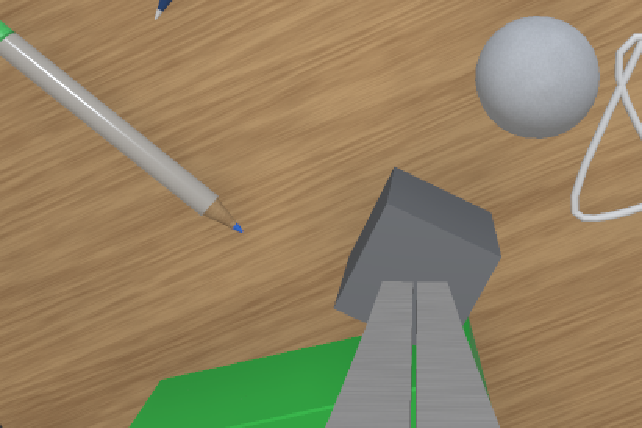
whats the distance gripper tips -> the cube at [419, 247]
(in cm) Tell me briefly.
7.0 cm away.
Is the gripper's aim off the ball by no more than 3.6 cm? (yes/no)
no
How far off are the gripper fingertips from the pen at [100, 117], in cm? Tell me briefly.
It's 16.0 cm.
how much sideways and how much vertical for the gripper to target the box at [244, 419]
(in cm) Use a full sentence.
The move is 6.2 cm to the left and 8.2 cm down.
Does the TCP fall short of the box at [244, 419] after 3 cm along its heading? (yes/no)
yes
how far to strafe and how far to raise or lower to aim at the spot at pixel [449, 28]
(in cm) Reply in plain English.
Needs 1.2 cm to the right and 5.4 cm up to point at the spot at pixel [449, 28].
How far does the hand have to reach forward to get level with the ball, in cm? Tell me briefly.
Approx. 7.0 cm.
